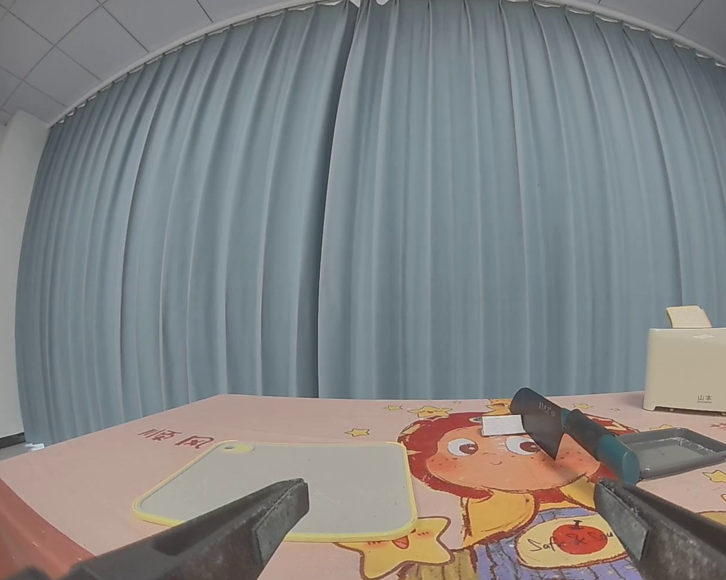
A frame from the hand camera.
1. Tell me if point (241, 433) is farther away than the pale cutting board at (348, 486).
Yes.
2. Pick the farther one: point (454, 295) or point (323, 170). Answer in a sentence.
Looking at point (454, 295) and point (323, 170), the one further back is point (323, 170).
3. Tell me the distance between the camera and point (269, 315). Answer in a sentence.
The depth of point (269, 315) is 1272 millimeters.
4. camera to point (565, 242) distance pls
Answer in a sentence.
From the viewpoint of this photo, point (565, 242) is 1061 millimeters away.
